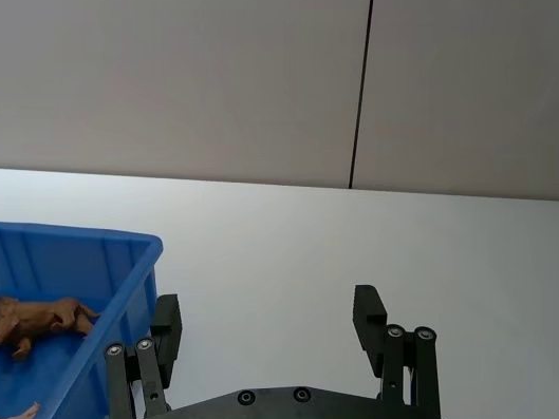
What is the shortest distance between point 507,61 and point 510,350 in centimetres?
34.7

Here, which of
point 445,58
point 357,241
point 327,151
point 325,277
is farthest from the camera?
point 327,151

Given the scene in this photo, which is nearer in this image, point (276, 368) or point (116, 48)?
point (276, 368)

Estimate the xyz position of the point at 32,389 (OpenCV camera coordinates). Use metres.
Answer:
(-0.177, 0.130, 0.290)

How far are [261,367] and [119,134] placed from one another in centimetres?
41.9

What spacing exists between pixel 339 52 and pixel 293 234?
23.7 centimetres

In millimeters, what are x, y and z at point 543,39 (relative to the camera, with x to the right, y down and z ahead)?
(309, -199, 495)

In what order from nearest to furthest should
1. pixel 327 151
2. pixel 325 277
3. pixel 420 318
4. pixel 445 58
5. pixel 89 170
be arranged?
1. pixel 420 318
2. pixel 325 277
3. pixel 445 58
4. pixel 327 151
5. pixel 89 170

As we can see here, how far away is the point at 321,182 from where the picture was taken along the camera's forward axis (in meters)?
0.609

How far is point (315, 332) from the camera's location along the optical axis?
1.172ft

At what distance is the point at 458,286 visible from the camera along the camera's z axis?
418 mm

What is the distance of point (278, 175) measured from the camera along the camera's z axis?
2.000 feet

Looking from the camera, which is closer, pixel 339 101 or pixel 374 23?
pixel 374 23

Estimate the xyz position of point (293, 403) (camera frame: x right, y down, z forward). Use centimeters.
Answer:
(0.4, 5.2, 11.2)

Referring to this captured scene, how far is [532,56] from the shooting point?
50.5cm

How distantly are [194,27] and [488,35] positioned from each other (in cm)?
35.7

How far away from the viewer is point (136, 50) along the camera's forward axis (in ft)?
1.752

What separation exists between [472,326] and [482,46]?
335 mm

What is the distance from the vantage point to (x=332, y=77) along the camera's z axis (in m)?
0.536

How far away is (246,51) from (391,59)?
0.599 ft

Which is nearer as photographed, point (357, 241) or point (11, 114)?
point (357, 241)

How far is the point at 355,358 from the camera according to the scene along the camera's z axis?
335 millimetres

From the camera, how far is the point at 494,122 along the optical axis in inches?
21.56
